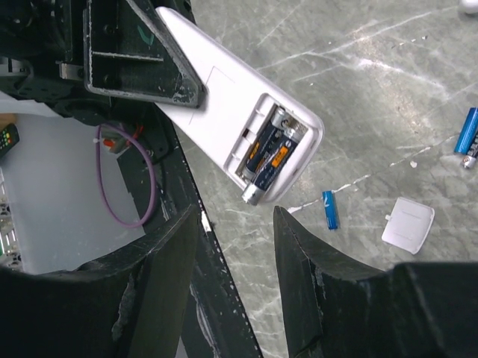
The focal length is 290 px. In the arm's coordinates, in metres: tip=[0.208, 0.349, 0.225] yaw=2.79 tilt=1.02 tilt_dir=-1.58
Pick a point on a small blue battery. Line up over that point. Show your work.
Small blue battery: at (327, 195)
Where the gripper would land: (328, 203)
Gap right in the image ≈ -0.001 m
Gap up in the image ≈ 0.008 m
Image right, in the arm's axes = (cos(yaw), sin(yaw)) = (cos(2.79), sin(2.79)) = (-0.939, 0.344)
Image up, in the arm's axes = (-sin(yaw), cos(yaw)) = (-0.344, -0.939)
Move = gap right · image right + gap up · image up = -0.001 · (-0.939, 0.344) + 0.008 · (-0.344, -0.939) = (-0.002, -0.008) m
Goal = tip + move = (0.208, 0.349) + (-0.002, -0.008) = (0.206, 0.341) m
Distance to move = √((-0.002)² + (-0.008)²) = 0.008 m
Lined up before moving (within 0.02 m)? 0.008 < 0.02, so yes
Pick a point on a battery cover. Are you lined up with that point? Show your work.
Battery cover: at (411, 219)
Where the gripper would land: (328, 203)
Gap right in the image ≈ 0.081 m
Gap up in the image ≈ -0.015 m
Image right, in the arm's axes = (cos(yaw), sin(yaw)) = (cos(2.79), sin(2.79)) = (-0.939, 0.344)
Image up, in the arm's axes = (-sin(yaw), cos(yaw)) = (-0.344, -0.939)
Move = gap right · image right + gap up · image up = 0.081 · (-0.939, 0.344) + (-0.015) · (-0.344, -0.939) = (-0.071, 0.042) m
Goal = tip + move = (0.208, 0.349) + (-0.071, 0.042) = (0.137, 0.391) m
Distance to move = √((-0.071)² + 0.042²) = 0.082 m
Lined up (within 0.02 m)? 0.082 ≥ 0.02, so no
